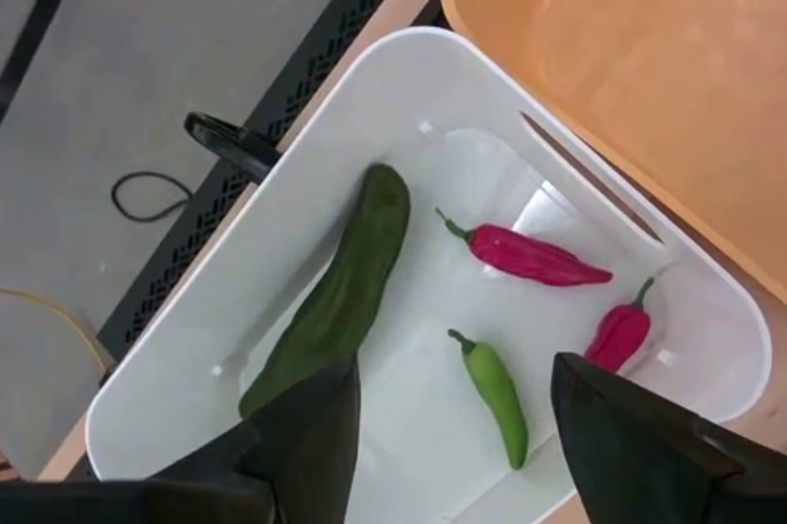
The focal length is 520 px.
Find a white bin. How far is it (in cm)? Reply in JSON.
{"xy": [423, 111], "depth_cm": 18.7}
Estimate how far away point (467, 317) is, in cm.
22.0
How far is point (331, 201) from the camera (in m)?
0.19
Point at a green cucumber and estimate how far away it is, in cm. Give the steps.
Pixel: (320, 339)
Endpoints: (312, 289), (373, 323)
Apparent span = √((373 - 312)² + (323 - 289)²) = 70 px
Real span ≈ 2.8 cm
Depth = focal length · real span / apparent span = 520 · 2.8 / 70 = 20.8 cm
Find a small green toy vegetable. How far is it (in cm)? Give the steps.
Pixel: (486, 369)
Endpoints: (473, 340), (526, 455)
Apparent span = √((526 - 473)² + (455 - 340)²) = 127 px
Real span ≈ 5.3 cm
Depth = focal length · real span / apparent span = 520 · 5.3 / 127 = 21.7 cm
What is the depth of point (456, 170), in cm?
21.5
